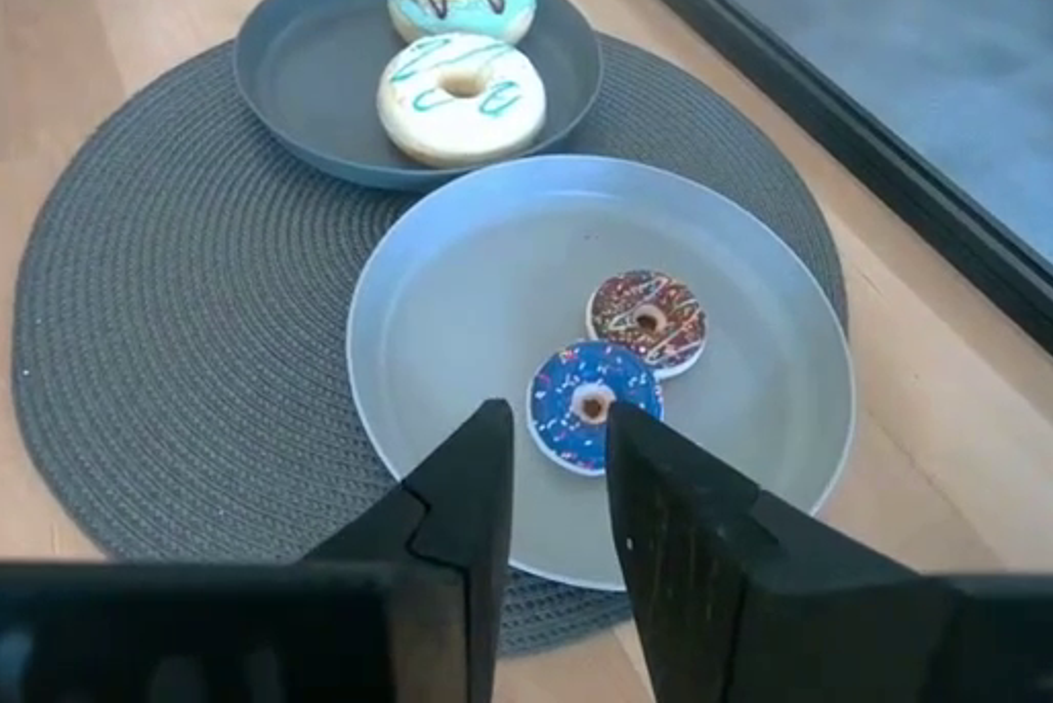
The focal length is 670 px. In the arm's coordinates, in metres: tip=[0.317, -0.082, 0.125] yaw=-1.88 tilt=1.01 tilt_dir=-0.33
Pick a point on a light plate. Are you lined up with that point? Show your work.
Light plate: at (787, 296)
Where the gripper would land, going straight down: (513, 638)
Gap right in the picture ≈ 0.117 m
Gap up in the picture ≈ 0.134 m
Picture right, in the arm's axes = (cos(yaw), sin(yaw)) = (cos(-1.88), sin(-1.88)) = (-0.304, -0.953)
Picture up, in the arm's axes = (-sin(yaw), cos(yaw)) = (0.953, -0.304)
Move = gap right × picture right + gap up × picture up = 0.117 × (-0.304, -0.953) + 0.134 × (0.953, -0.304) = (0.092, -0.152) m
New position = tip + move = (0.317, -0.082) + (0.092, -0.152) = (0.409, -0.234) m
Distance to move = √(0.092² + (-0.152)²) = 0.178 m
Lined up (within 0.02 m)? 0.178 ≥ 0.02, so no
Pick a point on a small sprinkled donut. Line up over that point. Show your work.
Small sprinkled donut: at (648, 320)
Where the gripper would land, going straight down: (513, 638)
Gap right in the picture ≈ 0.054 m
Gap up in the picture ≈ 0.117 m
Picture right, in the arm's axes = (cos(yaw), sin(yaw)) = (cos(-1.88), sin(-1.88)) = (-0.304, -0.953)
Picture up, in the arm's axes = (-sin(yaw), cos(yaw)) = (0.953, -0.304)
Move = gap right × picture right + gap up × picture up = 0.054 × (-0.304, -0.953) + 0.117 × (0.953, -0.304) = (0.095, -0.087) m
New position = tip + move = (0.317, -0.082) + (0.095, -0.087) = (0.412, -0.169) m
Distance to move = √(0.095² + (-0.087)²) = 0.129 m
Lined up before moving (within 0.02 m)? 0.129 ≥ 0.02, so no
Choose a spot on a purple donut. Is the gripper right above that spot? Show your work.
Purple donut: at (593, 400)
Where the gripper would land, going straight down: (513, 638)
Gap right in the picture ≈ 0.027 m
Gap up in the picture ≈ 0.076 m
Picture right, in the arm's axes = (cos(yaw), sin(yaw)) = (cos(-1.88), sin(-1.88)) = (-0.304, -0.953)
Picture up, in the arm's axes = (-sin(yaw), cos(yaw)) = (0.953, -0.304)
Move = gap right × picture right + gap up × picture up = 0.027 × (-0.304, -0.953) + 0.076 × (0.953, -0.304) = (0.064, -0.049) m
New position = tip + move = (0.317, -0.082) + (0.064, -0.049) = (0.381, -0.131) m
Distance to move = √(0.064² + (-0.049)²) = 0.081 m
Lined up (within 0.02 m)? 0.081 ≥ 0.02, so no
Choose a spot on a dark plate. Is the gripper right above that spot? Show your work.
Dark plate: at (306, 58)
Where the gripper would land, going straight down: (513, 638)
Gap right in the picture ≈ -0.116 m
Gap up in the picture ≈ 0.293 m
Picture right, in the arm's axes = (cos(yaw), sin(yaw)) = (cos(-1.88), sin(-1.88)) = (-0.304, -0.953)
Picture up, in the arm's axes = (-sin(yaw), cos(yaw)) = (0.953, -0.304)
Move = gap right × picture right + gap up × picture up = -0.116 × (-0.304, -0.953) + 0.293 × (0.953, -0.304) = (0.314, 0.021) m
New position = tip + move = (0.317, -0.082) + (0.314, 0.021) = (0.631, -0.061) m
Distance to move = √(0.314² + 0.021²) = 0.315 m
Lined up (within 0.02 m)? 0.315 ≥ 0.02, so no
